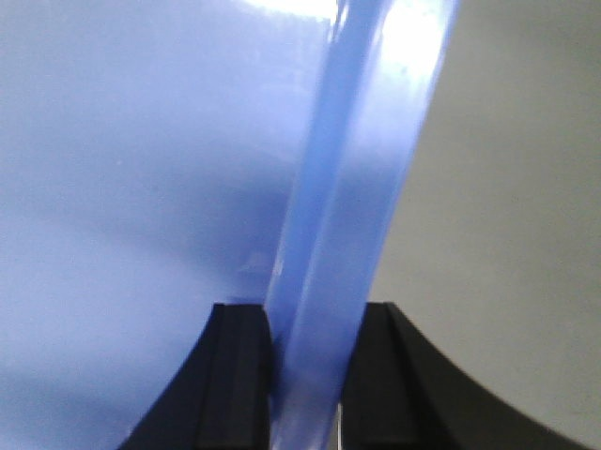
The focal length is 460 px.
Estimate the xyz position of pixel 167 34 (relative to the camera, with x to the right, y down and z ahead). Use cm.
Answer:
(-4.2, -5.6, 14.7)

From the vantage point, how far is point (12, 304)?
171mm

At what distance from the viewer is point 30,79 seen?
0.152 meters

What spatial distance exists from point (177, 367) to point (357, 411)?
12.0 cm

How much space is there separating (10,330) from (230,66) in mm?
130

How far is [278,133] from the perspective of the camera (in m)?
0.157

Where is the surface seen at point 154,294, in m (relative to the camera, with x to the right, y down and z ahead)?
(-0.054, 0.032, 0.172)

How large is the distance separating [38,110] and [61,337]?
0.085m

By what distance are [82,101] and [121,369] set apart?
10.1 cm

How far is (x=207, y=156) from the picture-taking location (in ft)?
0.530

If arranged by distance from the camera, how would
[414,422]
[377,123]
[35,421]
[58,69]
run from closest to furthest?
[414,422], [377,123], [58,69], [35,421]

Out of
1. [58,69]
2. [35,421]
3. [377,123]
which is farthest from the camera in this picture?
[35,421]

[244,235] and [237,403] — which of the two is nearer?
[237,403]

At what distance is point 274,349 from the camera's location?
0.102 m

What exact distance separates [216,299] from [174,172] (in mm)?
50

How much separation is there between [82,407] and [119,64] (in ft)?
0.439

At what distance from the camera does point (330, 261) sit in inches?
3.98

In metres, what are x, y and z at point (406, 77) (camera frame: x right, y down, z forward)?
(0.023, -0.028, 0.098)

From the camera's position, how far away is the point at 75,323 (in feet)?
0.566

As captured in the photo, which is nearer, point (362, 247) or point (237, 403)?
point (237, 403)

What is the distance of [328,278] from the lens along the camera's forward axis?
9.8cm

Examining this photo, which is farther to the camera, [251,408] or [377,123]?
[377,123]

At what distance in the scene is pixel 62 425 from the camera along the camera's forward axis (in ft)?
0.611
